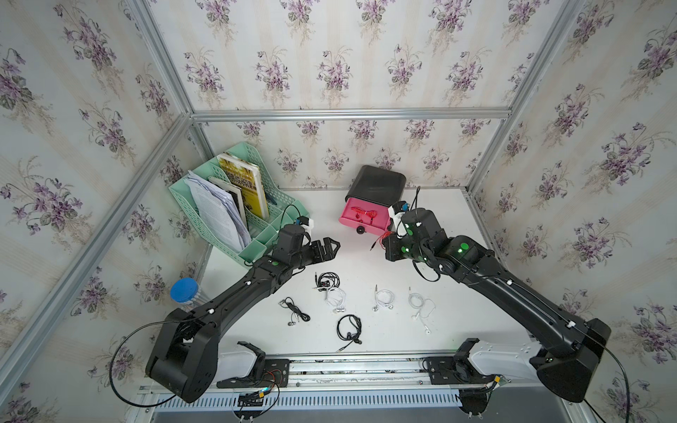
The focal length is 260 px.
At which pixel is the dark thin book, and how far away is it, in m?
(234, 191), 0.929 m
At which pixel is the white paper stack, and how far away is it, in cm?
(215, 205), 84.8 cm
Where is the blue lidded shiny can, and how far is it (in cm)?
(182, 288), 71.3 cm
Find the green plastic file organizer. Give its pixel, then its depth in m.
(282, 214), 1.027 m
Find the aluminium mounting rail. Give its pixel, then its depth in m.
(333, 370), 0.765 m
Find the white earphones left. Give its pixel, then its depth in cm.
(335, 297), 89.7 cm
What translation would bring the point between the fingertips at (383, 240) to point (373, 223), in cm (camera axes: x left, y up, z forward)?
0.2, 4.2, 19.6
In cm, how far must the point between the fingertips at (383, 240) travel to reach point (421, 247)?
22.5
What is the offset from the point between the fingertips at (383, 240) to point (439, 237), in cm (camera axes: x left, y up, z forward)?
-8.5, 2.9, -20.7
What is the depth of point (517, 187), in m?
0.978
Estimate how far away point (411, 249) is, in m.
0.596
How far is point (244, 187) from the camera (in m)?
0.987
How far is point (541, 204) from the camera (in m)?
0.867
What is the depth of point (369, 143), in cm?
109.2
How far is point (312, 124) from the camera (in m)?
1.027
